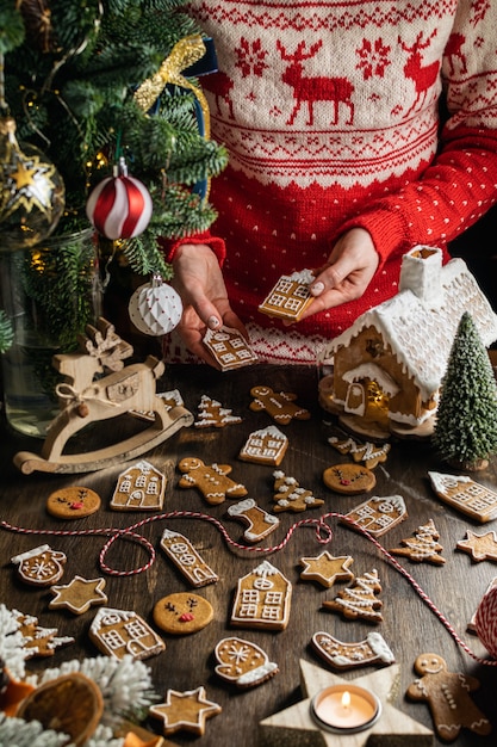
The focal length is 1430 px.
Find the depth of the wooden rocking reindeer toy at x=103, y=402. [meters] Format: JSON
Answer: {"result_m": 1.158}
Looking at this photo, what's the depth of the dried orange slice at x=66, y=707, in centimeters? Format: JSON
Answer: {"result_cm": 82.5}
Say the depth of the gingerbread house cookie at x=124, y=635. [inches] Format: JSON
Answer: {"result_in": 38.4}
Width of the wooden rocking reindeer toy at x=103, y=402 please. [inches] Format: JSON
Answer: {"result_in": 5.4}
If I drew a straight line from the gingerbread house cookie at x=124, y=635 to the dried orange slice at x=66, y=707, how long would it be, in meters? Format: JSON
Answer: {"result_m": 0.153}
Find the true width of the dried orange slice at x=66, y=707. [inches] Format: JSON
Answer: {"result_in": 1.8}
